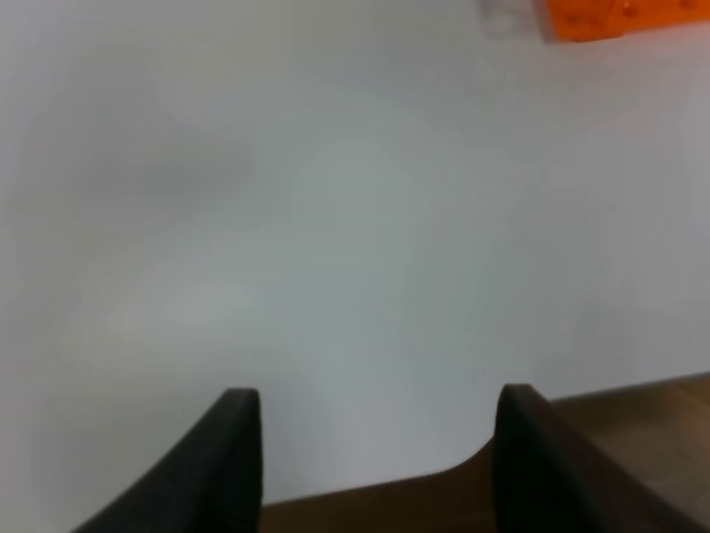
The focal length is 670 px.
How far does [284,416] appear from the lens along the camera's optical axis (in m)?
0.359

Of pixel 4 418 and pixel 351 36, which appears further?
pixel 351 36

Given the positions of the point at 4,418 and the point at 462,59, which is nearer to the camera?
the point at 4,418

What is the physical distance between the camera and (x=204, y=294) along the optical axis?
15.05 inches

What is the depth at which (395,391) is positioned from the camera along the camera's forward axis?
0.363 metres

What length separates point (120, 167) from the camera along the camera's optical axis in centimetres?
41.0

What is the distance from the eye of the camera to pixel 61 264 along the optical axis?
391 mm

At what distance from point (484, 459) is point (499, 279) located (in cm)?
10.0

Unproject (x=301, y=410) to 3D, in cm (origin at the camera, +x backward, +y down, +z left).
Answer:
(-36.0, 7.5, 3.2)

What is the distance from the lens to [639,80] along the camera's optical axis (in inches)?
16.95

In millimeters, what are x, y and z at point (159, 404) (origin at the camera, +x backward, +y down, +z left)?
(-362, 72, 108)

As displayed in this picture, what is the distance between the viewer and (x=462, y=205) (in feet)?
1.308

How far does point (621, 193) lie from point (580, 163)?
0.098 ft

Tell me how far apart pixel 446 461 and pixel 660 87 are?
0.888 feet

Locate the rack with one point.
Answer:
[621, 17]

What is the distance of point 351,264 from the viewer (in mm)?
387

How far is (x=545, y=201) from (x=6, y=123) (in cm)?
33.4
